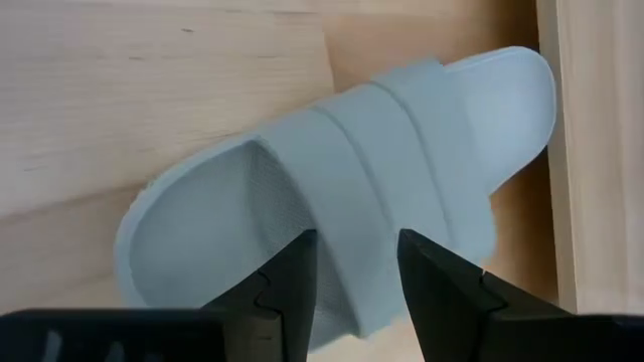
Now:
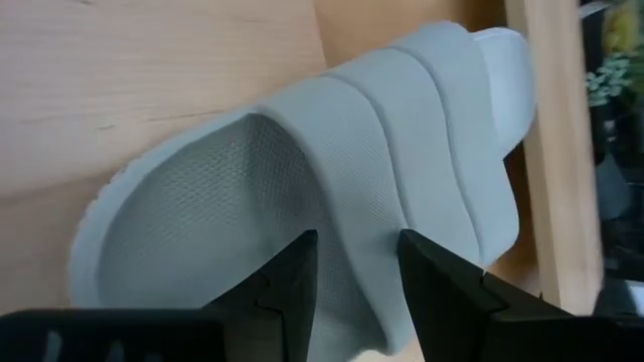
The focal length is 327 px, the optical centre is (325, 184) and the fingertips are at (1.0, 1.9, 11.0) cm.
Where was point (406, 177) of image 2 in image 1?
[387, 194]
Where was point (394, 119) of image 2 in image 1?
[371, 150]
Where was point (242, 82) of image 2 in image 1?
[253, 109]
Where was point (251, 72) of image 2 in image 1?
[262, 100]
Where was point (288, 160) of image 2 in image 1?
[282, 179]
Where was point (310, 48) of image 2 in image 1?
[319, 76]
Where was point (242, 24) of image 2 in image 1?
[256, 61]
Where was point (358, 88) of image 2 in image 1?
[340, 124]
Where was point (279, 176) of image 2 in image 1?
[275, 191]
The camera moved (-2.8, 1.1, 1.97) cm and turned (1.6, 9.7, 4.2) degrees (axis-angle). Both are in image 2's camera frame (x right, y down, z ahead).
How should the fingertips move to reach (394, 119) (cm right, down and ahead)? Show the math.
In image 1: (371, 150)
Lens distortion: small
With the camera's turn undone = (371, 150) rotated by (-1.6, -9.7, -4.2) degrees = (313, 158)
Disparity in x = 313 - 394 = -81 px
Pixels from centre = 313 - 325 = -12 px
Depth = (focal length · move right - pixels from centre · move ahead) / disparity = (327 · (-2.8) - (-12) · 1.97) / (-81) = (-915.6 - (-23.64)) / (-81) = -891.96 / (-81) = 11.0 cm
Right of the camera = (x - centre x) · depth / focal length = (394 - 325) · 11.0 / 327 = 2.3 cm
Down from the camera = (y - centre y) · depth / focal length = (119 - 184) · 11.0 / 327 = -2.2 cm
Offset = (right, down, depth) - fingertips = (2.3, -2.2, 11.0) - (1.0, 1.9, 11.0) = (1.3, -4.1, 0.0) cm
If I closed now, would that point be between the fingertips? no
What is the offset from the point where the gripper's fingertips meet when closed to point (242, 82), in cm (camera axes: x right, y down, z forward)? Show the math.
In image 1: (253, 109)
Lens distortion: small
With the camera's turn undone = (253, 109) rotated by (-1.6, -9.7, -4.2) degrees = (187, 123)
Disparity in x = 187 - 242 = -55 px
Pixels from centre = 187 - 325 = -138 px
Depth = (focal length · move right - pixels from centre · move ahead) / disparity = (327 · (-2.8) - (-138) · 1.97) / (-55) = (-915.6 - (-271.86)) / (-55) = -643.74 / (-55) = 11.7 cm
Right of the camera = (x - centre x) · depth / focal length = (242 - 325) · 11.7 / 327 = -3.0 cm
Down from the camera = (y - centre y) · depth / focal length = (82 - 184) · 11.7 / 327 = -3.6 cm
Offset = (right, down, depth) - fingertips = (-3.0, -3.6, 11.7) - (1.0, 1.9, 11.0) = (-4.0, -5.5, 0.7) cm
If I closed now, would that point be between the fingertips? no
